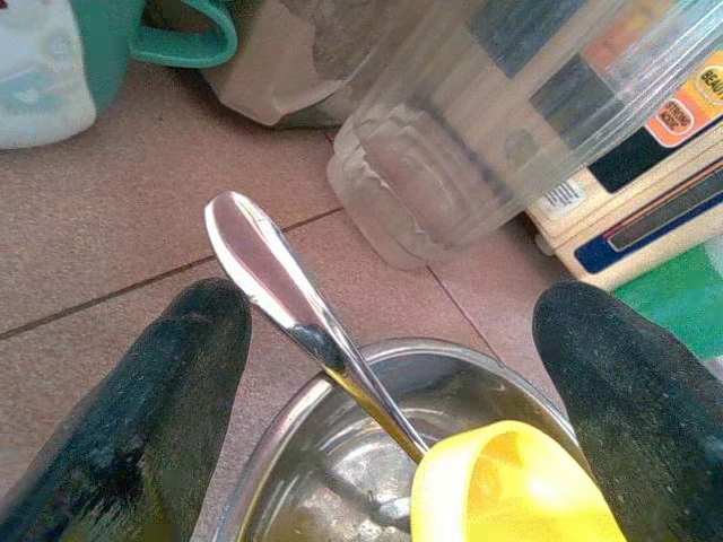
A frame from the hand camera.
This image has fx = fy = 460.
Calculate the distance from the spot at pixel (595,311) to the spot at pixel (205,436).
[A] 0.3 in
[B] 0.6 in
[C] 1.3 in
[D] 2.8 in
[D] 2.8 in
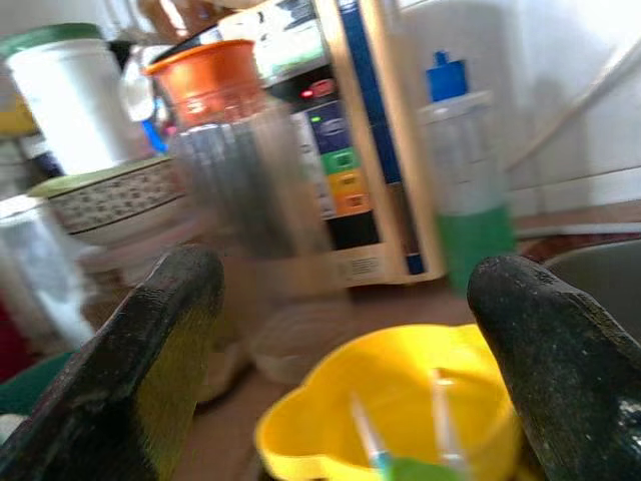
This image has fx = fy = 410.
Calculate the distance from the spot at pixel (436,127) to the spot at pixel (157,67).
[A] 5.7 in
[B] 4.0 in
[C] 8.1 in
[C] 8.1 in
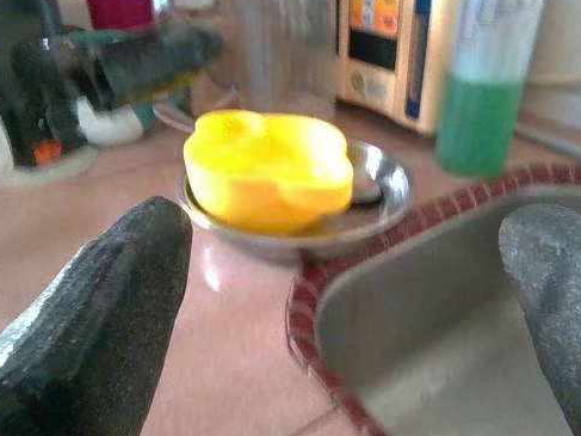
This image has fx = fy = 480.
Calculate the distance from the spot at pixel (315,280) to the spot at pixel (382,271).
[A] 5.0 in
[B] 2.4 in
[B] 2.4 in
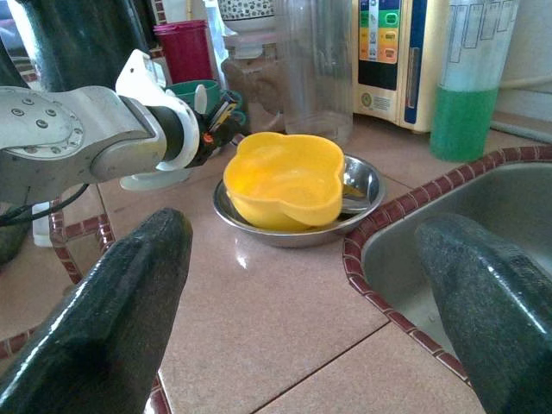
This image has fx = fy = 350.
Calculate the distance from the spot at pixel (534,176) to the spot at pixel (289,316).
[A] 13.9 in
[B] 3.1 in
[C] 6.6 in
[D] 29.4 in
[A] 13.9 in
